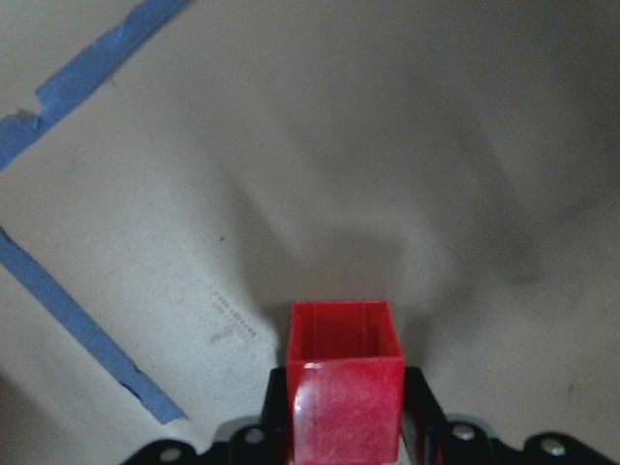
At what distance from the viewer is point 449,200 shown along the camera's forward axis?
134mm

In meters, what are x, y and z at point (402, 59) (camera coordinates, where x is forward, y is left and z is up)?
(0.121, -0.024, 0.046)

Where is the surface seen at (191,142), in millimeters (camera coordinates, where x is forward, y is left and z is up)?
(128, 34, 26)

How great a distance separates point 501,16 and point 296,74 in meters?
0.055

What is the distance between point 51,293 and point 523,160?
15.1 cm

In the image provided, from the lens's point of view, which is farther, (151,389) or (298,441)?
(151,389)

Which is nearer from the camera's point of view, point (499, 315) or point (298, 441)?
point (298, 441)

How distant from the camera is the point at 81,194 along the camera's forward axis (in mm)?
134

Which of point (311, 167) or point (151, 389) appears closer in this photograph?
point (311, 167)

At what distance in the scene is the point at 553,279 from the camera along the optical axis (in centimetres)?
14.3

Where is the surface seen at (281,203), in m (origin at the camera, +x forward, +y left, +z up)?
(0.135, 0.009, 0.009)

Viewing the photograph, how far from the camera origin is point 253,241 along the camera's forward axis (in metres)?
0.139

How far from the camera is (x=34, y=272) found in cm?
14.3

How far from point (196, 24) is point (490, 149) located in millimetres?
88

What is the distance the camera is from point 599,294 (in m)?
0.145

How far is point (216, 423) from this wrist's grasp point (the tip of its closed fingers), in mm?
48

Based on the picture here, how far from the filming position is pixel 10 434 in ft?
0.544

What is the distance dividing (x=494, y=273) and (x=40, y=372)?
157mm

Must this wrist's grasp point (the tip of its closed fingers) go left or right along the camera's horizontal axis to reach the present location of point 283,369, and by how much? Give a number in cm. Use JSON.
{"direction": "left", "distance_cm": 2.2}

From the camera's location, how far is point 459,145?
0.129 m

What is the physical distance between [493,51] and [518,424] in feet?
0.424

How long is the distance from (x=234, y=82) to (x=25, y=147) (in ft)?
0.209

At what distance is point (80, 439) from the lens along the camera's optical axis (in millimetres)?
166

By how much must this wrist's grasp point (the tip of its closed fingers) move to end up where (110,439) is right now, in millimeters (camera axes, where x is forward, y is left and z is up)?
(6, 86, -19)

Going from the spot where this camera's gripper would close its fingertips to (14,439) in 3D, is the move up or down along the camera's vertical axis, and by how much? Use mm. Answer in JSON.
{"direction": "down", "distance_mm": 20}
